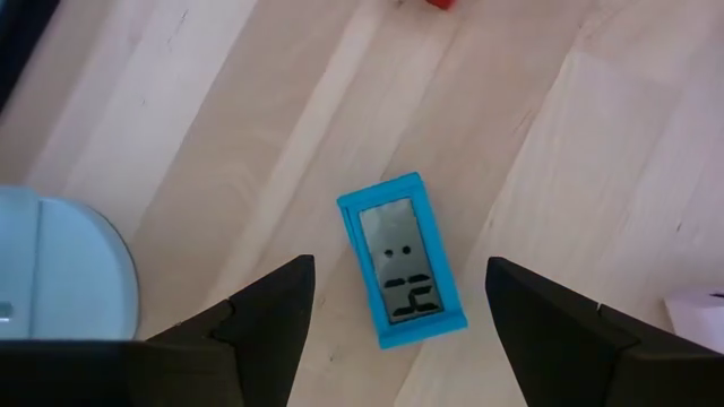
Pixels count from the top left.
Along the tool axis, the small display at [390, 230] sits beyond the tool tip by 4 centimetres.
